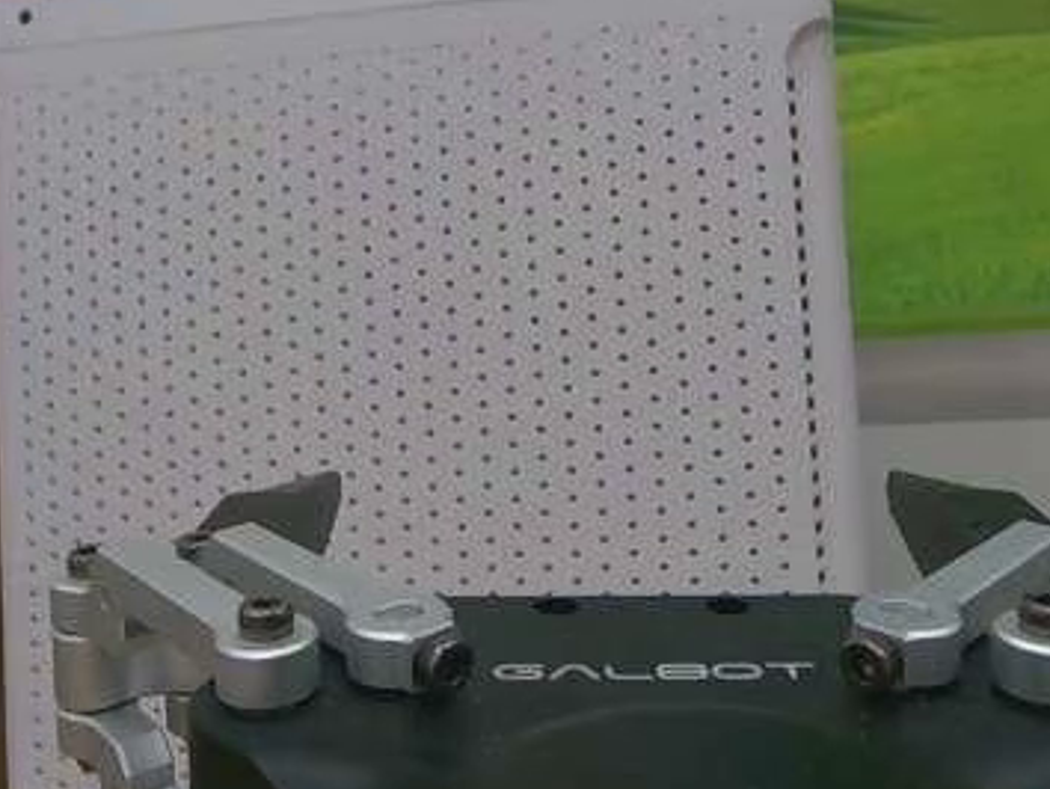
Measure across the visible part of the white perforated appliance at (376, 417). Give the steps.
Real size ~ 53.7 cm
Edges: (0, 447), (848, 380)
Apparent size = sqrt((848 - 0)**2 + (447 - 380)**2) = 851 px
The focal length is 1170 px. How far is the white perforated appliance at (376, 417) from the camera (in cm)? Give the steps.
Depth = focal length * real size / apparent size = 1170 * 53.7 / 851 = 73.8 cm
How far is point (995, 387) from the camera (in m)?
1.11
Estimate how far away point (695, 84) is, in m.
0.67
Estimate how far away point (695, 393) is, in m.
0.66
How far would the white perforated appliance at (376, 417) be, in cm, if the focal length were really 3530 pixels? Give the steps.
Depth = focal length * real size / apparent size = 3530 * 53.7 / 851 = 222.8 cm
